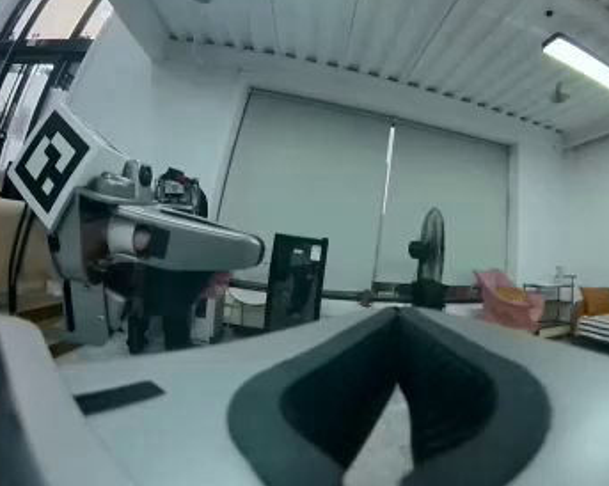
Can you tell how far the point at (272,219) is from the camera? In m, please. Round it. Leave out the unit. 3.1
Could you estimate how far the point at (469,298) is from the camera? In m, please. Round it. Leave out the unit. 3.1
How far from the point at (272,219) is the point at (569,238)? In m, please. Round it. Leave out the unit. 4.1
